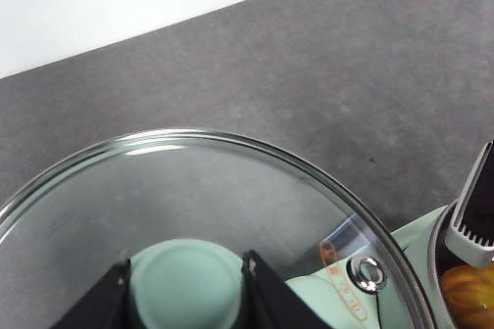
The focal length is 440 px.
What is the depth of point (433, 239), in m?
0.28
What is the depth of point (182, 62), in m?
0.56
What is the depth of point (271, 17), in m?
0.60
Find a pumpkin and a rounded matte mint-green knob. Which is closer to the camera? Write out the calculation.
Pumpkin: pixel (467, 284), depth ≈ 27.1 cm
Rounded matte mint-green knob: pixel (187, 302), depth ≈ 10.1 cm
Compare the depths: 10.1 < 27.1
Closer to the camera: rounded matte mint-green knob
